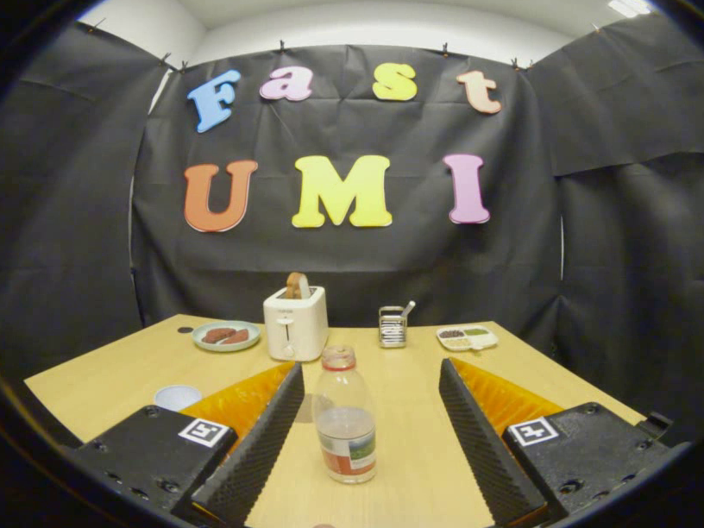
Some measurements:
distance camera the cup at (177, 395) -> From the lens, the cup at (177, 395) is about 13 inches away.
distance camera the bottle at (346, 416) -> From the lens, the bottle at (346, 416) is about 8 inches away.
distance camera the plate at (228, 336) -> From the lens, the plate at (228, 336) is about 29 inches away.
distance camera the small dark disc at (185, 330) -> From the lens, the small dark disc at (185, 330) is about 30 inches away.
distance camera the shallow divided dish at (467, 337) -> From the lens, the shallow divided dish at (467, 337) is about 27 inches away.
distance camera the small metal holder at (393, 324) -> From the lens, the small metal holder at (393, 324) is about 28 inches away.
